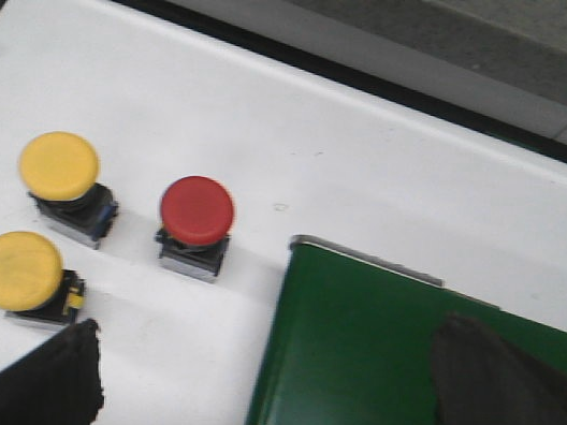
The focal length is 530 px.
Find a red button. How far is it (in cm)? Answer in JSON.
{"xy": [197, 208], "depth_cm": 26.6}
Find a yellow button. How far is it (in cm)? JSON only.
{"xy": [58, 161], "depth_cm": 26.4}
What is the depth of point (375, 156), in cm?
38.2
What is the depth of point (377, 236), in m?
0.359
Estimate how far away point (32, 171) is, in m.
0.260
